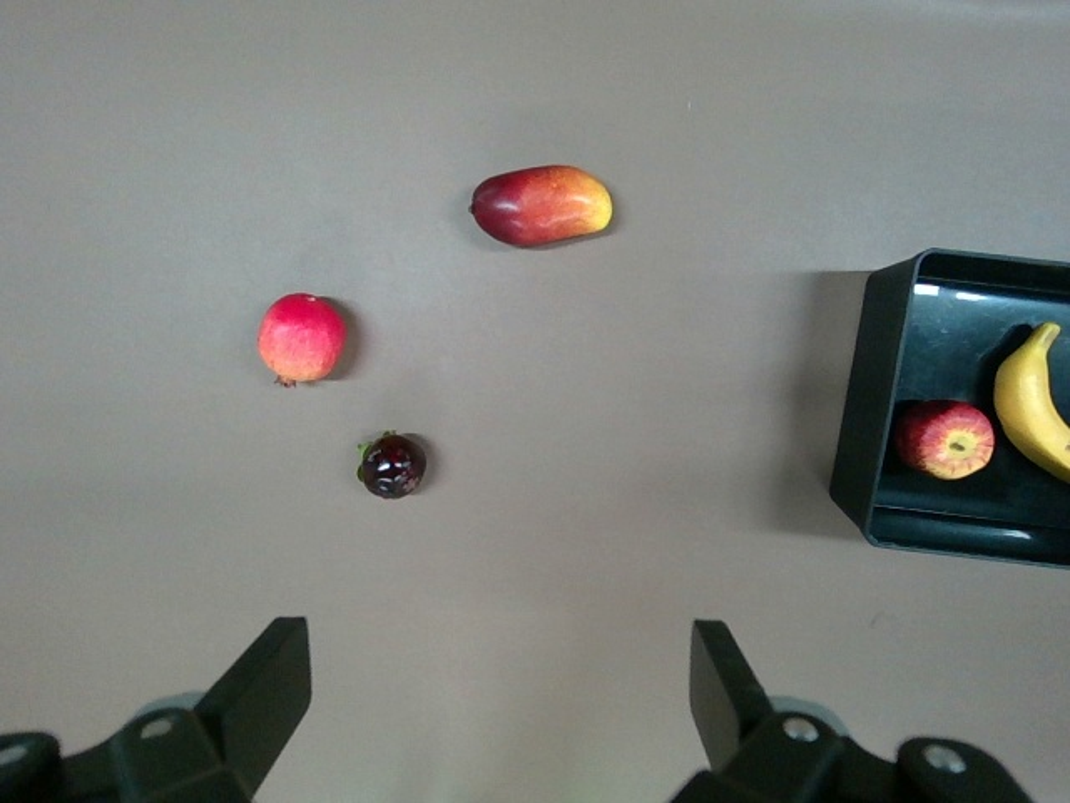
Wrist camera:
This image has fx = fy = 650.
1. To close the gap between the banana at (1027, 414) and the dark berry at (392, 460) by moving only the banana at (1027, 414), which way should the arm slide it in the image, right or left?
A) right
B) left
B)
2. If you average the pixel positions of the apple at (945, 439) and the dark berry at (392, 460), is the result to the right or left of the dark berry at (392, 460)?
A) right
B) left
A)
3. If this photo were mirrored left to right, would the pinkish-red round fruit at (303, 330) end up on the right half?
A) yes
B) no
A)
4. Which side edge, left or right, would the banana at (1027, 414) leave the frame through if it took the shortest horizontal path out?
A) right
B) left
A)
